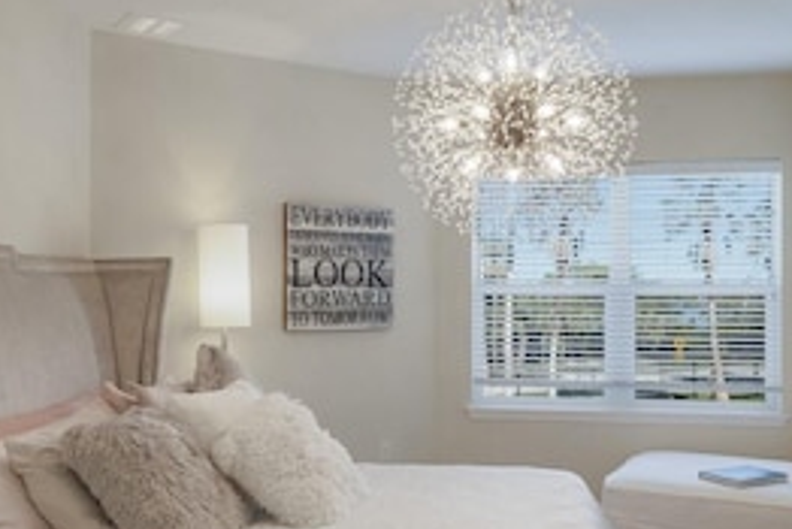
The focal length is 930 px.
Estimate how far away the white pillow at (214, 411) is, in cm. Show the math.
Edges: (251, 382), (193, 441)
True size: about 26.7 cm
Size in pixels = sqrt((251 - 193)^2 + (441 - 382)^2) = 83 px
Distance from the camera = focal length * true size / size in pixels = 930 * 26.7 / 83 = 299.2 cm
